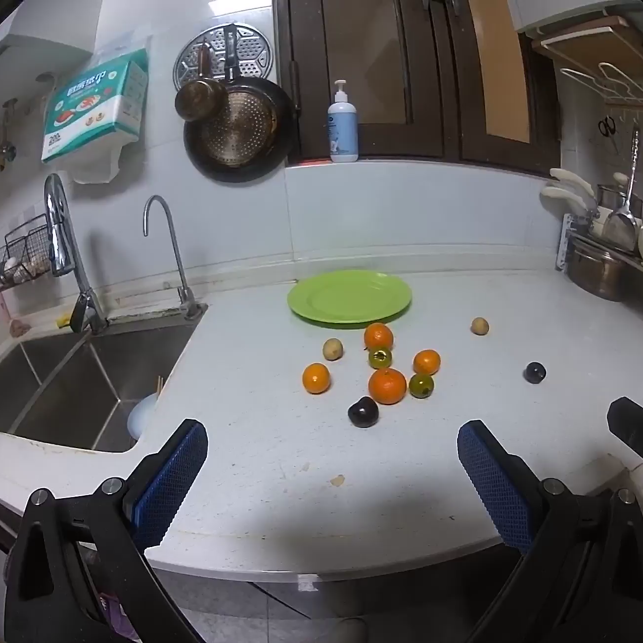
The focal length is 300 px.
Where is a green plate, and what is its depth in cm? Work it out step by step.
Position in the image: (342, 296)
Edge pixels: (288, 297), (411, 297)
Size in pixels = 411 - 288 = 123 px
True size ≈ 21.6 cm
Distance = focal length × true size / size in pixels = 300 × 21.6 / 123 = 52.7 cm
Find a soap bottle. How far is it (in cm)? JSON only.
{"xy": [342, 114], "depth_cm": 48.4}
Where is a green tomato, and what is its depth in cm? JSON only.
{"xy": [422, 385], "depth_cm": 31.5}
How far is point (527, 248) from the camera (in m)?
0.648
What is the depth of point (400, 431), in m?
0.288
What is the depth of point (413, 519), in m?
0.205
